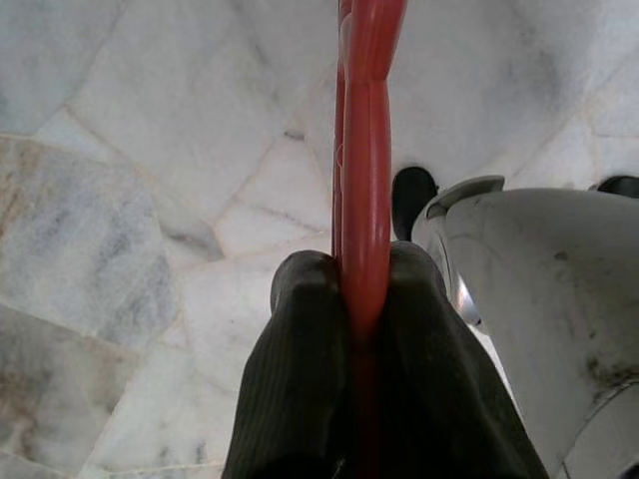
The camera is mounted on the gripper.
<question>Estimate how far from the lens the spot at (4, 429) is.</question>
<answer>Close to 0.798 m.</answer>
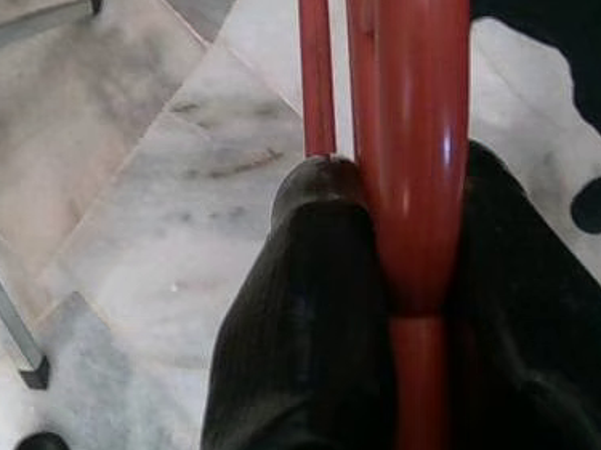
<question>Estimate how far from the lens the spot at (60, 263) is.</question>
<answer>Close to 0.746 m.</answer>
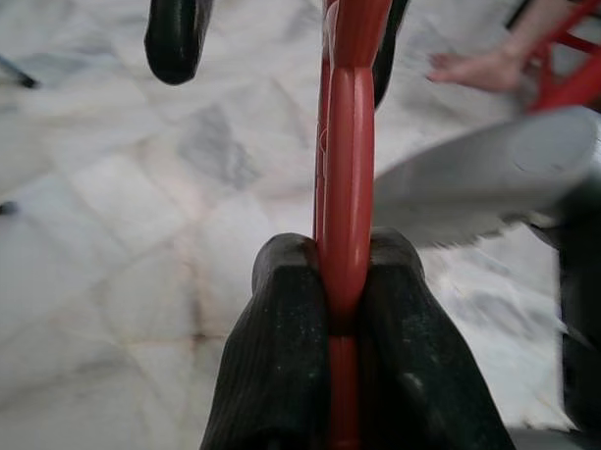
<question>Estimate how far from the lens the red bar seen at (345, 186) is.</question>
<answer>Close to 0.069 m.</answer>
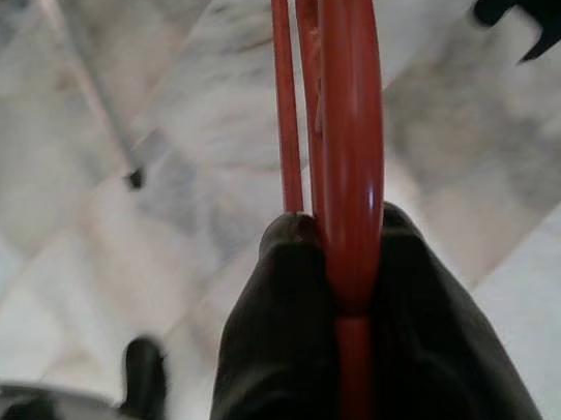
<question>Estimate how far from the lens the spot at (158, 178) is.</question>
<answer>Close to 0.720 m.</answer>
